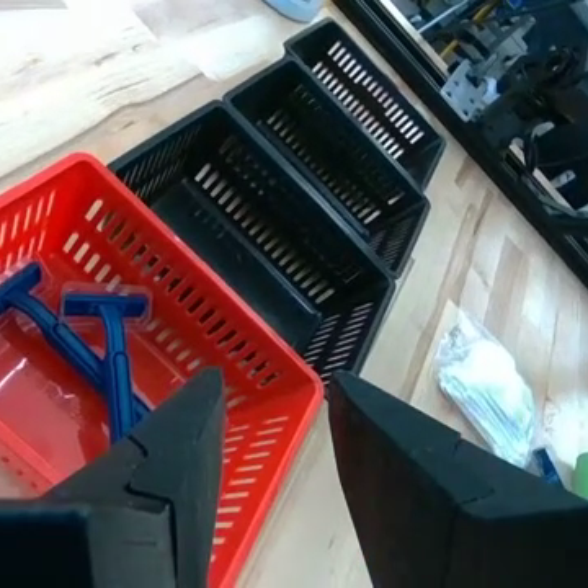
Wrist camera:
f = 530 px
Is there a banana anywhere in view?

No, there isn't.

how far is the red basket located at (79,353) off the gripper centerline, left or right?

Left: 2.9 inches.

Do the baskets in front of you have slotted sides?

Yes, they do.

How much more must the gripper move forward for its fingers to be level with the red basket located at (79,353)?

4.2 inches.

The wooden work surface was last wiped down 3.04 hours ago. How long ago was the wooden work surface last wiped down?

3.04 hours ago

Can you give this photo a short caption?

Dark gripper jaws reach over plastic baskets on a wooden work surface.

